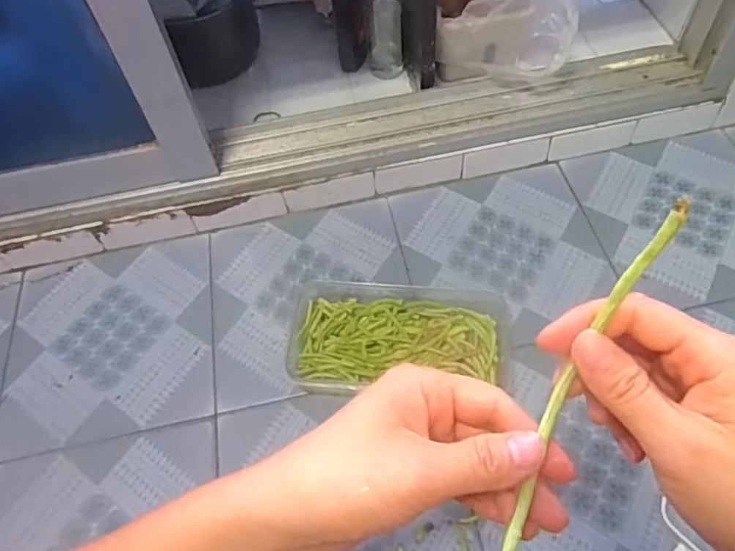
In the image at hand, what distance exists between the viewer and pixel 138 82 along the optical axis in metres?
0.701

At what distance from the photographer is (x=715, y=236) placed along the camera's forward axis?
870mm

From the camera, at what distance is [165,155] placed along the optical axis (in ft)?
2.649

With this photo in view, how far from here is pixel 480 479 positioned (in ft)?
0.800

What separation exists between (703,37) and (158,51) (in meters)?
0.805

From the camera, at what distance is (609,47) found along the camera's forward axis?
1001mm

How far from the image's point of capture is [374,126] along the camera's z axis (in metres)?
0.890

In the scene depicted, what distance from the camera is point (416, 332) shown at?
2.650ft

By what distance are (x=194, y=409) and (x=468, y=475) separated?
25.28 inches

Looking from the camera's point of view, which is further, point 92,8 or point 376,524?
point 92,8

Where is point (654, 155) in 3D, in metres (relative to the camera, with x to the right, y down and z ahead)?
(0.481, -0.206, 0.947)

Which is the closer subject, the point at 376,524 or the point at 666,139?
the point at 376,524

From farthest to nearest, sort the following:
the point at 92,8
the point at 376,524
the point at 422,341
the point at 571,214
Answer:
1. the point at 571,214
2. the point at 422,341
3. the point at 92,8
4. the point at 376,524

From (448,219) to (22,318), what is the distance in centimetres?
66.3

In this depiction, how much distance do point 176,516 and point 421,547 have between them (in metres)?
0.532

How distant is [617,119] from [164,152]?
693 mm

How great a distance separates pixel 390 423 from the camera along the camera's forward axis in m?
0.252

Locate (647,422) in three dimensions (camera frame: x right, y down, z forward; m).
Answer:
(0.107, 0.054, 0.233)

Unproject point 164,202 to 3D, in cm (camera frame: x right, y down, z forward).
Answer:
(-31.3, -11.8, 88.3)

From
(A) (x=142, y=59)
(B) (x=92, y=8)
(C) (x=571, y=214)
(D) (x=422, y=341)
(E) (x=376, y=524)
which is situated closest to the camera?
(E) (x=376, y=524)

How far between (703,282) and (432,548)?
0.524 meters

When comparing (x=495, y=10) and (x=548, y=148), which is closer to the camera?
(x=495, y=10)

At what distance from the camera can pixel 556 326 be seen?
0.843 ft
